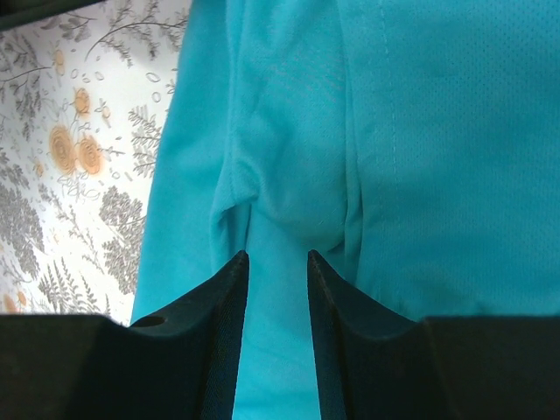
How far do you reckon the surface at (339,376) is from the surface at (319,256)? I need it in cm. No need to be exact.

roughly 7 centimeters

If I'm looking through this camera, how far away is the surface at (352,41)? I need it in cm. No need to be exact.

That's 12 centimeters.

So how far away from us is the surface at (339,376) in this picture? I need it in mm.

Around 64 millimeters.

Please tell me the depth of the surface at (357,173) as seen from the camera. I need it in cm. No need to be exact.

I'd estimate 14 centimeters.

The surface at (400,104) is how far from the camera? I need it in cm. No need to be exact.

That's 12 centimeters.

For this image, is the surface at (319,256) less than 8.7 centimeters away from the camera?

No

